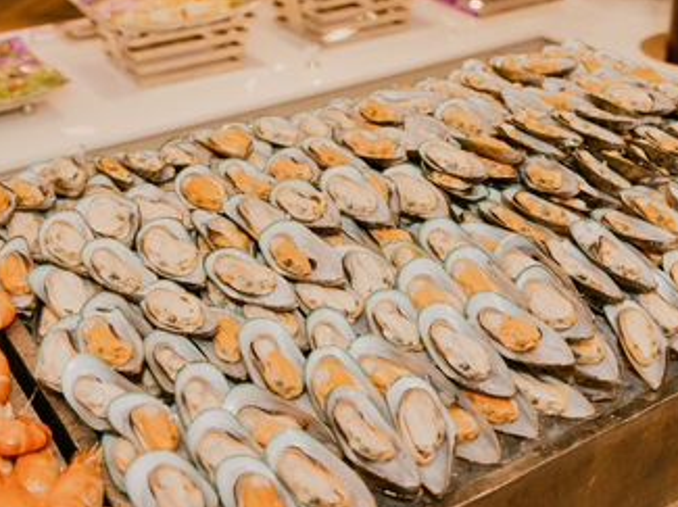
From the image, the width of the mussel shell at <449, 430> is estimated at 4 cm.
